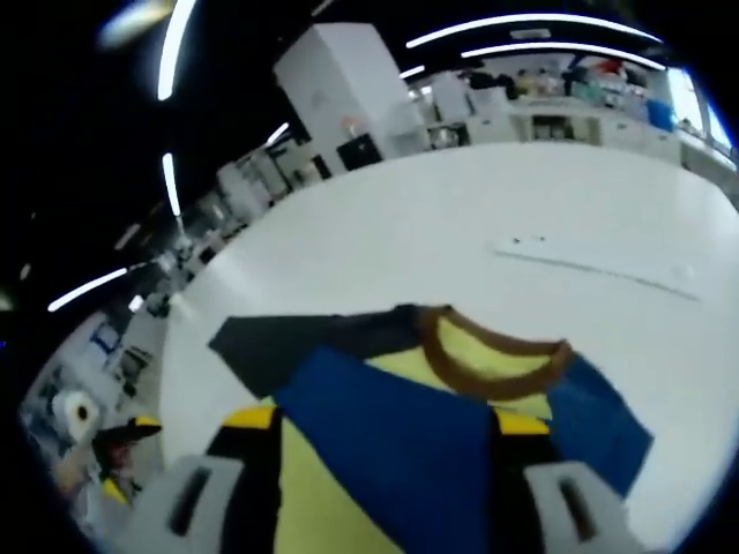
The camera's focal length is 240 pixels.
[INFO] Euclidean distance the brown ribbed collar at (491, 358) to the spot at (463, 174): 0.496 meters
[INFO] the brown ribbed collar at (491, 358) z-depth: 0.179 meters
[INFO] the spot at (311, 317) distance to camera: 0.330 meters
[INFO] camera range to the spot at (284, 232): 0.772 meters
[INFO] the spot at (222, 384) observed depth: 0.306 meters
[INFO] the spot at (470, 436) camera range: 0.141 meters
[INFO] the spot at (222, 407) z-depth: 0.269 meters
